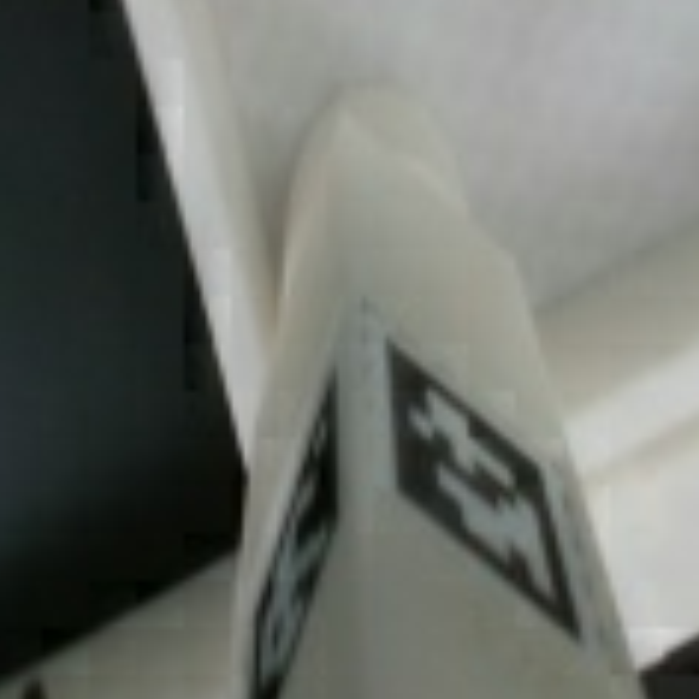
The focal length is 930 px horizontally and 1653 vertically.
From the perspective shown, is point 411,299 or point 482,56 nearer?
point 411,299

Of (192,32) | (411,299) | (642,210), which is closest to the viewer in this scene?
(411,299)

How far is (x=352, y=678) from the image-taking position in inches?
2.75

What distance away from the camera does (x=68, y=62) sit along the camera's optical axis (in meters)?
0.167

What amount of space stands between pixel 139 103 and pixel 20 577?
2.41 inches

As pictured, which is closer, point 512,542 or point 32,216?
point 512,542

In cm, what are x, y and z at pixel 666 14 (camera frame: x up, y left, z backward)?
(3.4, -5.7, -16.5)

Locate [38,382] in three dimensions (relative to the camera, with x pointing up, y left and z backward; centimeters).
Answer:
(-0.3, 5.9, -18.1)

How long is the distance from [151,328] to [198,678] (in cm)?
3.8

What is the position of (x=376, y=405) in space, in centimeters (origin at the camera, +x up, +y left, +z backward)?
(-0.3, -0.3, -9.3)

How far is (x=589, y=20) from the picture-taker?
0.165 m

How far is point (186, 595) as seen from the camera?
0.189 m

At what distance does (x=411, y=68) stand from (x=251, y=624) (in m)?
0.085

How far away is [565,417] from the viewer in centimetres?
16.2

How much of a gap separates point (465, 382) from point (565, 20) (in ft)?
0.234

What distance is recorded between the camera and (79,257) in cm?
17.5

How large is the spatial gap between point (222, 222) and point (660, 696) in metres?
0.113

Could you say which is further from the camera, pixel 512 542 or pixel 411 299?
pixel 411 299

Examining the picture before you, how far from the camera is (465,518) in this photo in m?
0.089

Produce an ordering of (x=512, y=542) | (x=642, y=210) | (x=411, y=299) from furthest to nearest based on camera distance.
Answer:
1. (x=642, y=210)
2. (x=411, y=299)
3. (x=512, y=542)

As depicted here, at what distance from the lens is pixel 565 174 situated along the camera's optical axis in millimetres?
171

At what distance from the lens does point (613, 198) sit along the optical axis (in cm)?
17.2

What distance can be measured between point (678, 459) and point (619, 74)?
0.040m
